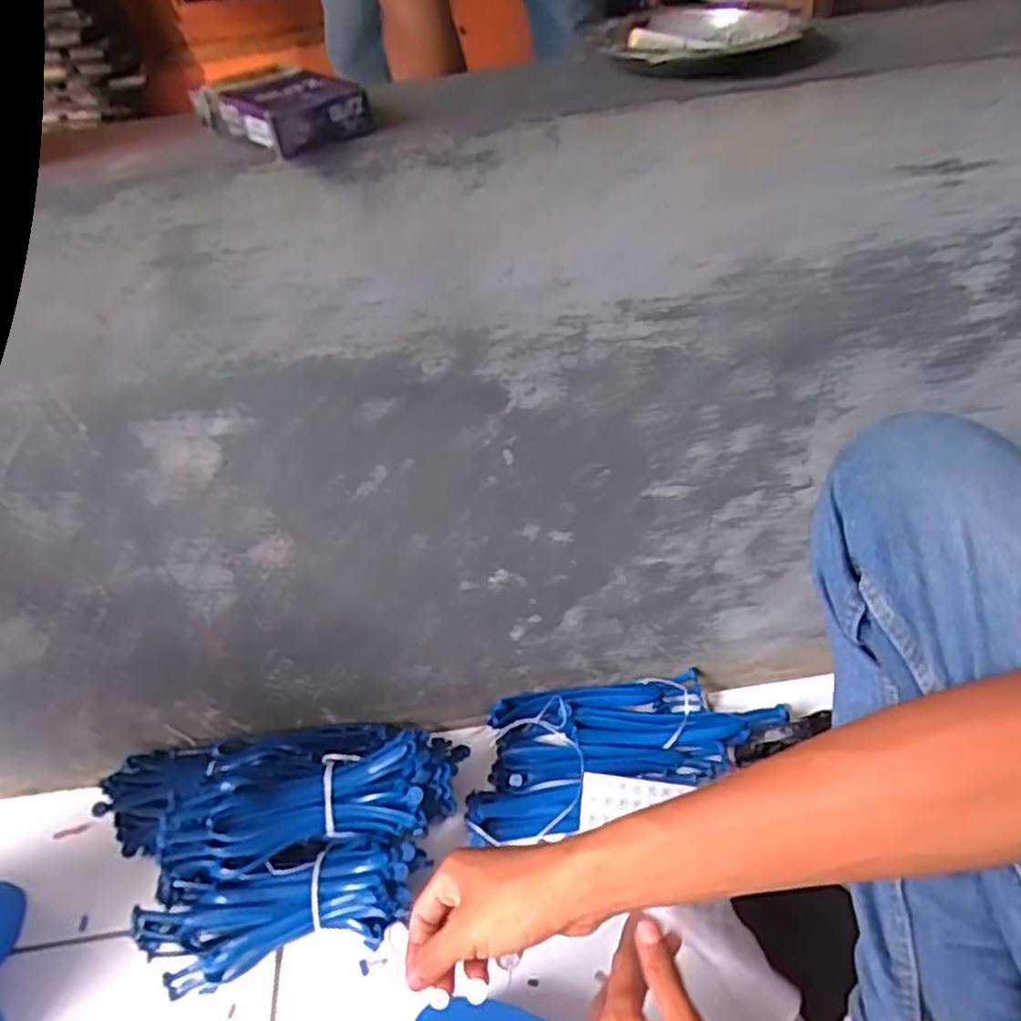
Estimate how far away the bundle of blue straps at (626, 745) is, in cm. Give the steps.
Edges: (491, 765), (789, 721)
Actual size ≈ 27.3 cm
Size in pixels = √((789 − 491)² + (765 − 721)²) = 301 px
Focal length ≈ 720 px
Distance from the camera = focal length × actual size / size in pixels = 720 × 27.3 / 301 = 65.3 cm
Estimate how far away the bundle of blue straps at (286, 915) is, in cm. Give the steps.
Edges: (134, 939), (424, 860)
Actual size ≈ 24.1 cm
Size in pixels = √((424 − 134)² + (939 − 860)²) = 301 px
Distance from the camera = focal length × actual size / size in pixels = 720 × 24.1 / 301 = 57.6 cm
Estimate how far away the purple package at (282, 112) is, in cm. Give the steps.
Edges: (213, 131), (365, 89)
Actual size ≈ 7.9 cm
Size in pixels = √((365 − 213)² + (131 − 89)²) = 158 px
Distance from the camera = focal length × actual size / size in pixels = 720 × 7.9 / 158 = 36.0 cm
